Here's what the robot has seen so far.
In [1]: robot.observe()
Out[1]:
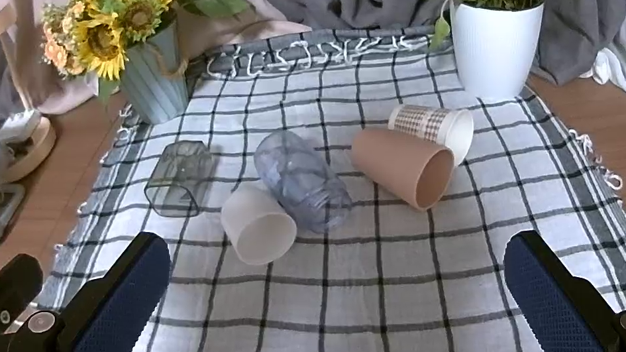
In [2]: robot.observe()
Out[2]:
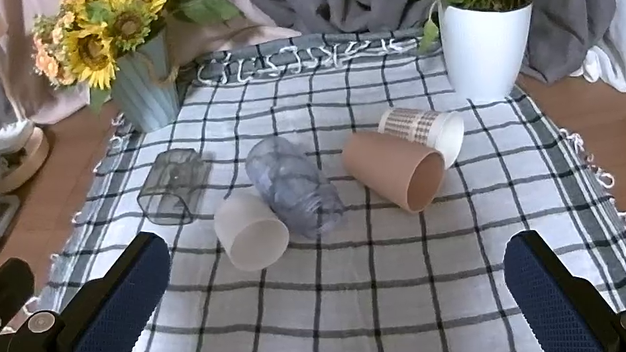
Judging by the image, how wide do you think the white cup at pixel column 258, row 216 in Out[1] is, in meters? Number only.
0.084

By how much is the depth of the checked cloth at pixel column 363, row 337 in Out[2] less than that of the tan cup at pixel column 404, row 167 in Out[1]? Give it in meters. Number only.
0.092

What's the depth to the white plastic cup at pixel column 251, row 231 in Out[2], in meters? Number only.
0.389

